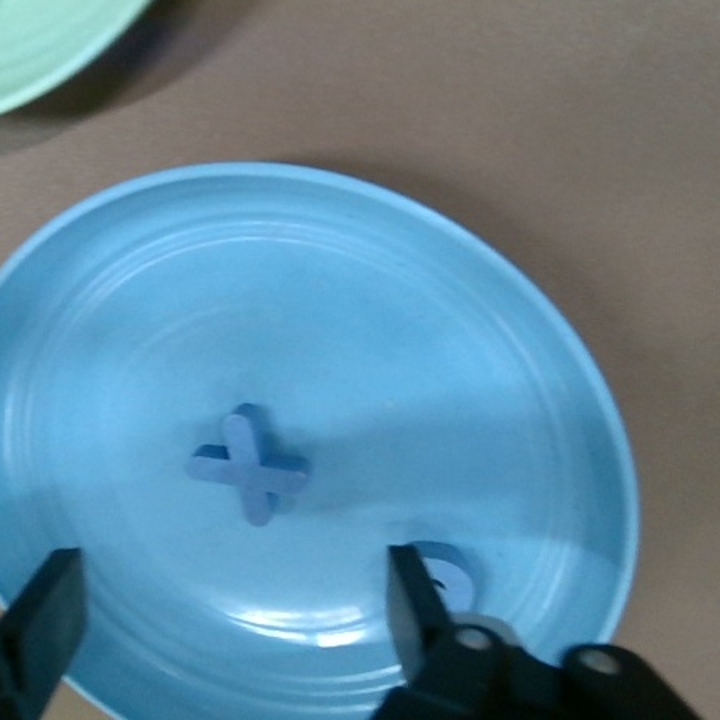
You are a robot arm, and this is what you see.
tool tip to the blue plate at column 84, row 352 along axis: 0.04 m
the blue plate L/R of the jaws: left
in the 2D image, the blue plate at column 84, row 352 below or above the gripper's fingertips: above
